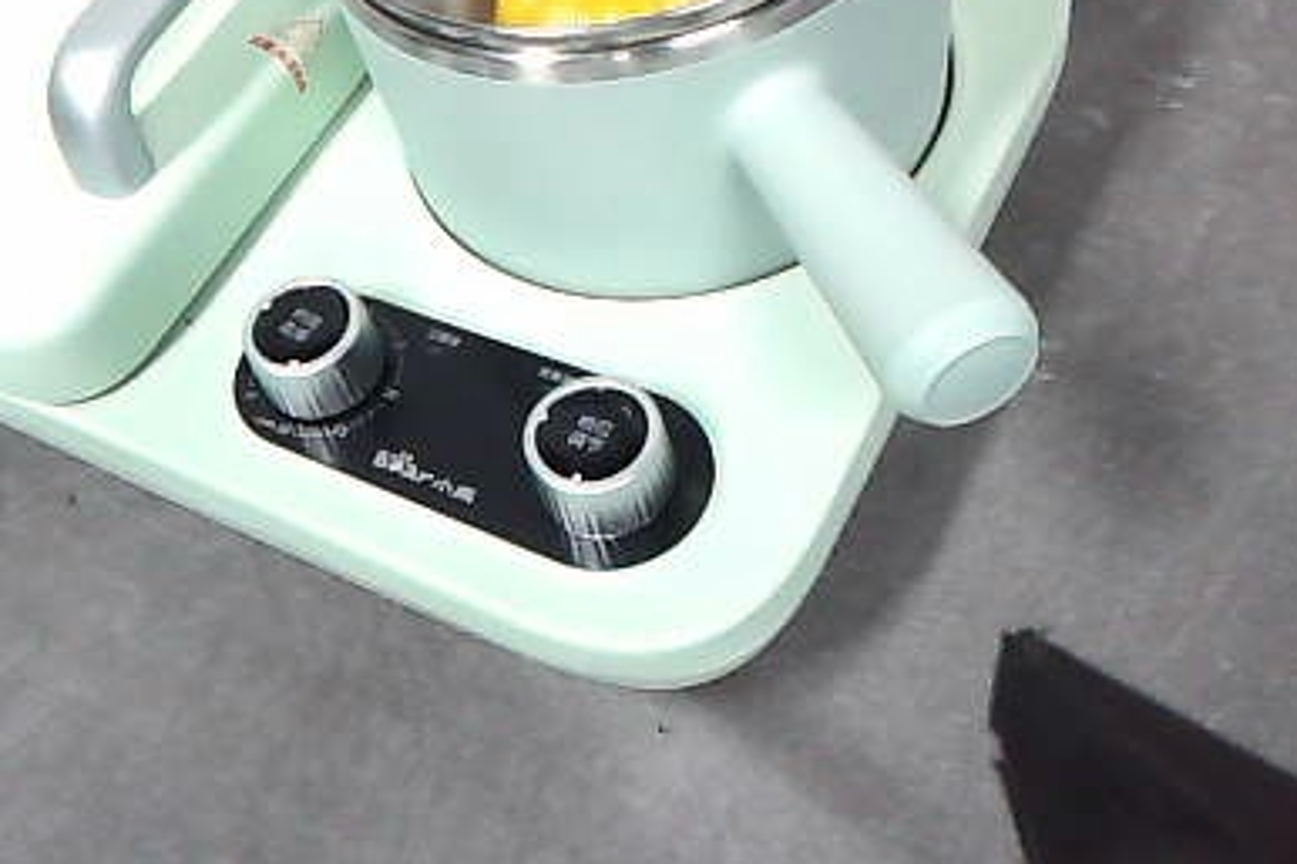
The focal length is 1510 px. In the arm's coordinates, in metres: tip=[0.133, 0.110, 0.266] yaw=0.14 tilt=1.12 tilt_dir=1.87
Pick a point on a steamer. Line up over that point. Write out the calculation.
Steamer: pixel (656, 99)
Where the gripper would land: below the picture
Offset right in the picture ≈ 0.016 m
Offset up in the picture ≈ 0.197 m
Picture right, in the arm's axes = (cos(yaw), sin(yaw)) = (cos(0.14), sin(0.14)) = (0.990, 0.140)
Picture up, in the arm's axes = (-sin(yaw), cos(yaw)) = (-0.140, 0.990)
Move = offset right × picture right + offset up × picture up = 0.016 × (0.990, 0.140) + 0.197 × (-0.140, 0.990) = (-0.012, 0.197) m
Goal = tip + move = (0.133, 0.110) + (-0.012, 0.197) = (0.121, 0.307) m
Distance to move = √((-0.012)² + 0.197²) = 0.197 m
Lined up before moving (within 0.02 m)? 0.197 ≥ 0.02, so no
